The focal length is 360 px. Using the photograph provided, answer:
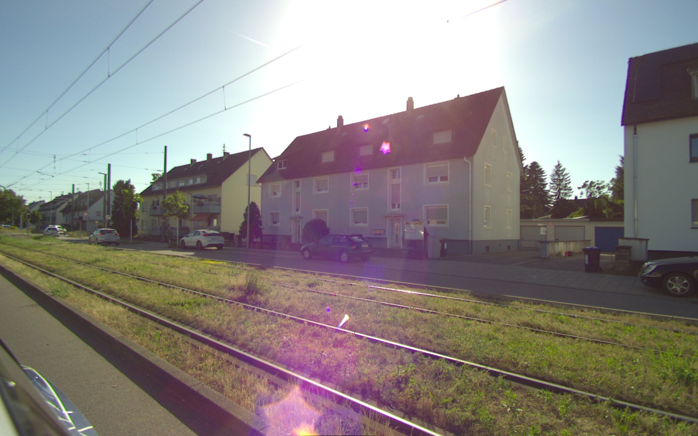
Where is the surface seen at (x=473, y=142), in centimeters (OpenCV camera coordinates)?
(822, -459, 2303)

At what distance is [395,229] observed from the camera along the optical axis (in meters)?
26.6

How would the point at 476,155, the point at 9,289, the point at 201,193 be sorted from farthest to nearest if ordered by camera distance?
the point at 201,193
the point at 476,155
the point at 9,289

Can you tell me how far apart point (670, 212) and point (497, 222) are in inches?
396

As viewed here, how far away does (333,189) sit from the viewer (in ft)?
100

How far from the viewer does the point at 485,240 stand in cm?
2397

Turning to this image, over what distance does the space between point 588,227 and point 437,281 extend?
28363 millimetres

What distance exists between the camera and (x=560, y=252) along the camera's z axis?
2262 centimetres

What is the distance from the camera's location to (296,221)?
110 feet

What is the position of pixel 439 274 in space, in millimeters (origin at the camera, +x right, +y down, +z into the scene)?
(3553, 2081, 13410)

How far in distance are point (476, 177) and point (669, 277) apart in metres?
14.2

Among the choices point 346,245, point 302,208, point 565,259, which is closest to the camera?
point 346,245

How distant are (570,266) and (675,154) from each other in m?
7.27

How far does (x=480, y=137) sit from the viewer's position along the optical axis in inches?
913

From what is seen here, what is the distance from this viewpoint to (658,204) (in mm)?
16718

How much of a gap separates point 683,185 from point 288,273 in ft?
58.4

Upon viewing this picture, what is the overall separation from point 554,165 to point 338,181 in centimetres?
6833

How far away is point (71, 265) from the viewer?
1356cm

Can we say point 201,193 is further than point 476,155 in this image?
Yes

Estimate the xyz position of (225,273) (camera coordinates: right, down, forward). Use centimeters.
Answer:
(-372, 175, 1145)

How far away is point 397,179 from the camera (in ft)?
87.6

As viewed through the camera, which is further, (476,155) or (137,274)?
(476,155)

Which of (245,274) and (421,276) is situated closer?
(245,274)
